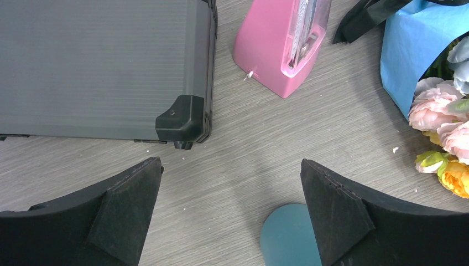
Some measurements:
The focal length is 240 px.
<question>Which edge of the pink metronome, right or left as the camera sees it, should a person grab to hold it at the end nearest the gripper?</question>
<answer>left</answer>
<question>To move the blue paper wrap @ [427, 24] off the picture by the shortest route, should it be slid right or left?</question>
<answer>right</answer>
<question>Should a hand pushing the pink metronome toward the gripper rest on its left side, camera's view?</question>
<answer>no</answer>
